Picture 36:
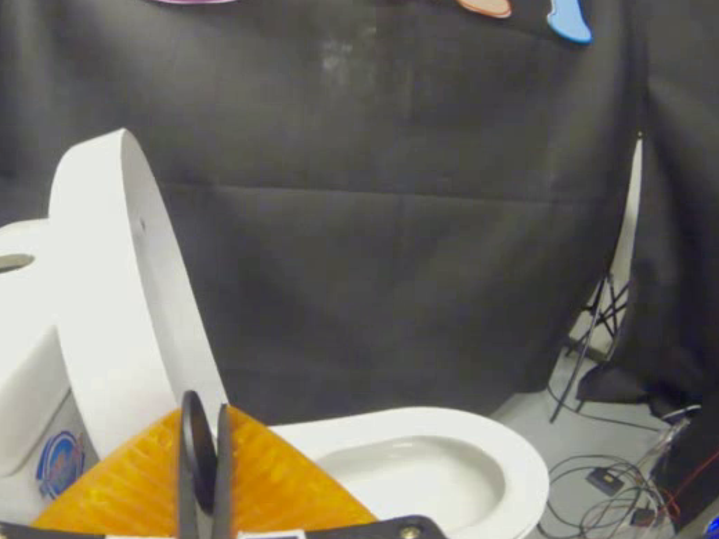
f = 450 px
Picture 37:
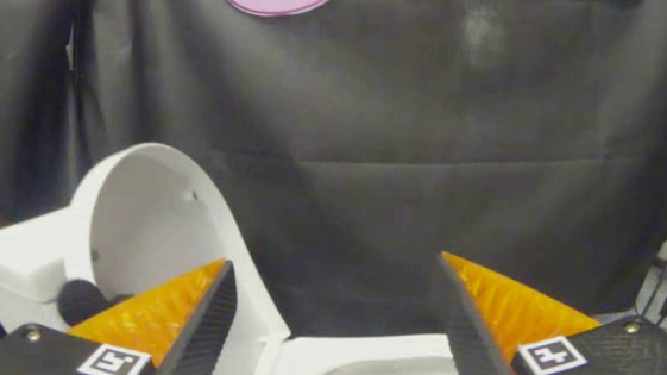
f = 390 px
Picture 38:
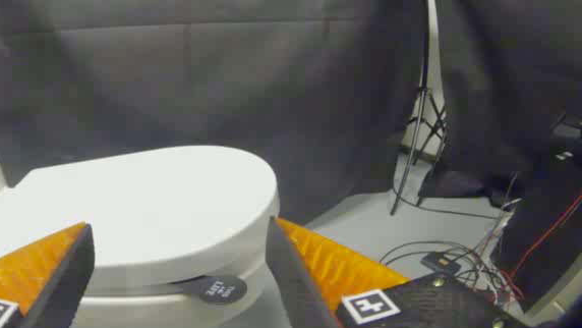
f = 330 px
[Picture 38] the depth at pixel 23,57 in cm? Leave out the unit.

55.1

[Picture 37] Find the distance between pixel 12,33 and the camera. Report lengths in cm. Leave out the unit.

46.5

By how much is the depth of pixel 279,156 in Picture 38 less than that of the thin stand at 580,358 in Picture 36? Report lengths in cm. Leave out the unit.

36.5

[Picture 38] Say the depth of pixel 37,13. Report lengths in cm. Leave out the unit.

51.7

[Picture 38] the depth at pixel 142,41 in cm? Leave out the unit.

64.4

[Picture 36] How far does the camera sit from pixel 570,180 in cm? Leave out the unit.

90.3

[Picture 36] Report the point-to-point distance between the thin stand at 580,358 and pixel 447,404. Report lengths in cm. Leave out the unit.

56.6

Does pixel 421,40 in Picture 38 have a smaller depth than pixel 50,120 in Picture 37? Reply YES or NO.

NO.

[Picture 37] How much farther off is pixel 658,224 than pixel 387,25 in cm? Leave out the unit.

10.4

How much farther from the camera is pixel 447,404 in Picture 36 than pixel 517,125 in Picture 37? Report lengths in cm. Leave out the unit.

28.7

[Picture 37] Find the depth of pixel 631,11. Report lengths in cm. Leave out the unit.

60.5

